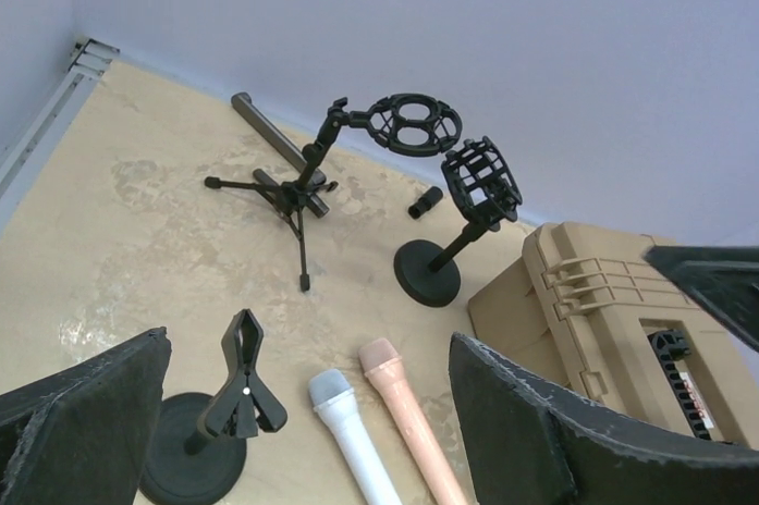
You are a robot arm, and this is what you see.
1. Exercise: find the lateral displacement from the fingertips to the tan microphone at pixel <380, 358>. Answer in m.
right 0.06 m
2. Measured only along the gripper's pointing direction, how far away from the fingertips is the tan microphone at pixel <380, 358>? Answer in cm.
21 cm
